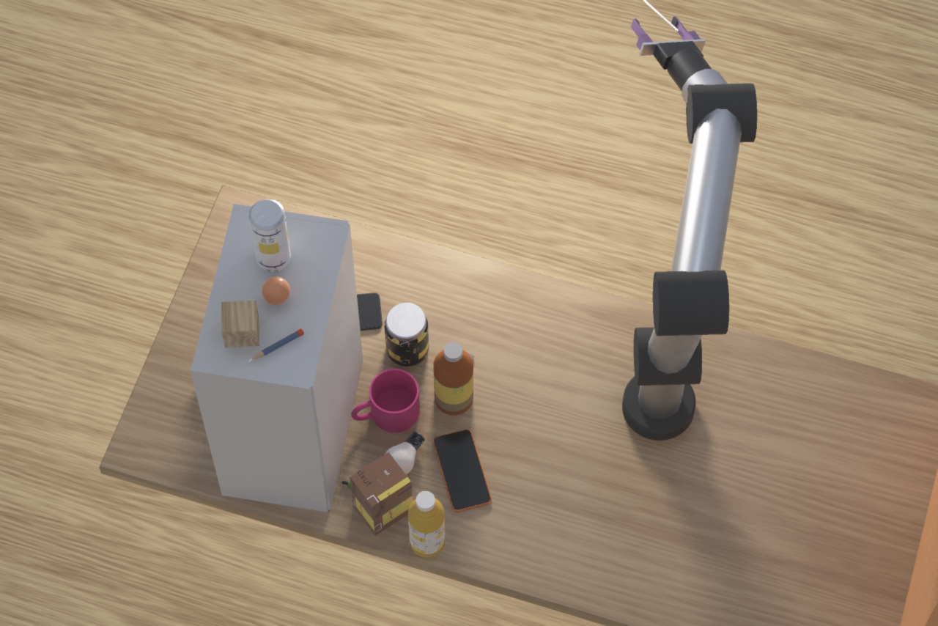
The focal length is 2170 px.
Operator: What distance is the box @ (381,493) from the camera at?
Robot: 3.49 m
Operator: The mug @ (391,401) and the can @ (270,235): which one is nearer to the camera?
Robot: the can
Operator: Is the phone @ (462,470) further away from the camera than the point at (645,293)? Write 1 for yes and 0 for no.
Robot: 0
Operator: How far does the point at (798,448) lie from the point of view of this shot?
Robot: 3.67 m
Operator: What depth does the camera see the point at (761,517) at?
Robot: 3.61 m
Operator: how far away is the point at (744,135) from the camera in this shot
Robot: 3.44 m
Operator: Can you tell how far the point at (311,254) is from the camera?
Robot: 3.31 m
